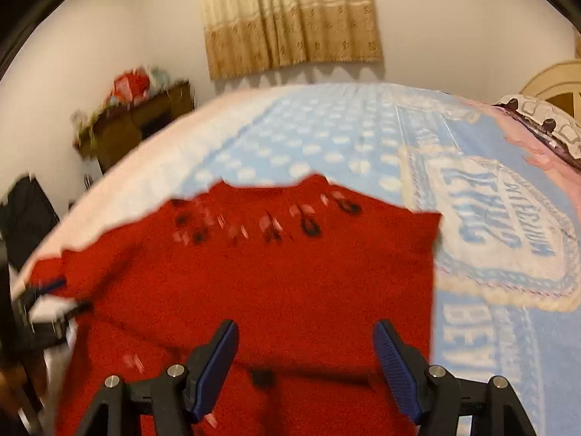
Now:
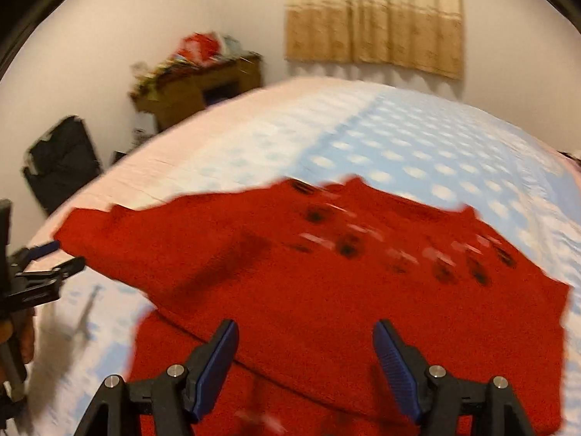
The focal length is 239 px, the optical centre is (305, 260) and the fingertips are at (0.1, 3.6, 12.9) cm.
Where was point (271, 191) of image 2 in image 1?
[159, 212]
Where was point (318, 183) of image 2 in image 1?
[192, 195]
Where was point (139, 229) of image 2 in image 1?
[79, 263]
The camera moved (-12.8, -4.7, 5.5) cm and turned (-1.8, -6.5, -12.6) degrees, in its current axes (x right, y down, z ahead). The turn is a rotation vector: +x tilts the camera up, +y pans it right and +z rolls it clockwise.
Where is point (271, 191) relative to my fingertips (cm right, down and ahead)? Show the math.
In image 1: (159, 212)
Lens distortion: too large to triangulate
Depth ~ 27.8 cm
Right of the camera ~ -4.1 cm
Down from the camera ~ -8.4 cm
From the fingertips = (right, down, depth) - fingertips = (-4.1, -8.4, 27.8) - (0.1, 3.6, 12.9) = (-4.2, -12.0, 14.9) cm
Would the fingertips close on that exact spot? no
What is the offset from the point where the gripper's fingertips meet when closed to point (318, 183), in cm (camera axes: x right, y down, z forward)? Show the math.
In image 1: (192, 195)
Lens distortion: too large to triangulate
Depth ~ 30.0 cm
Right of the camera ~ 1.6 cm
Down from the camera ~ -10.1 cm
From the fingertips = (right, down, depth) - fingertips = (1.6, -10.1, 30.0) - (0.1, 3.6, 12.9) = (1.5, -13.7, 17.1) cm
Would the fingertips close on that exact spot? no
